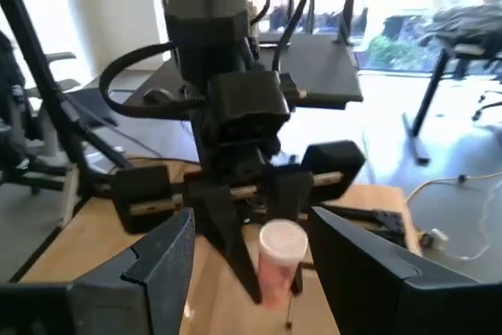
(1) How much distance separates the camera from the pink bottle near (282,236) (centimetres)?
Solution: 15.9 cm
(2) Does the hand's line of travel pass the pink bottle at a distance of 2 cm or less?
Solution: No
